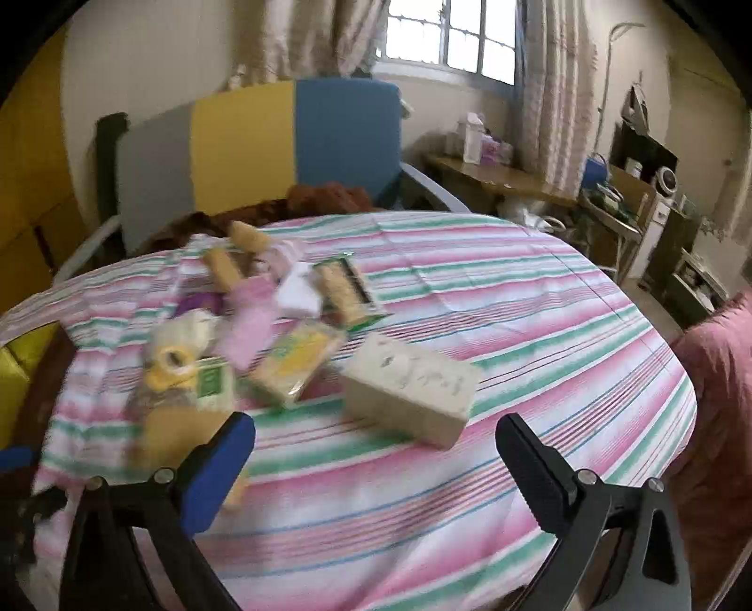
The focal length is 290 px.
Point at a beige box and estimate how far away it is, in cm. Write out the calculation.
Pixel: (413, 391)
Endpoints: (344, 366), (470, 410)
Apparent span = sqrt((470 - 344)**2 + (410 - 366)**2) = 133 px
Actual span ~ 9.8 cm
Distance from the camera = focal length * actual span / apparent span = 290 * 9.8 / 133 = 21.4 cm
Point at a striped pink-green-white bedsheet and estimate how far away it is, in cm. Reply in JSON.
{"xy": [351, 516], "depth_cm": 17.4}
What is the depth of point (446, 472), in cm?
20.1
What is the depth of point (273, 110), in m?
0.723
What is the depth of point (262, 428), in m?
0.221
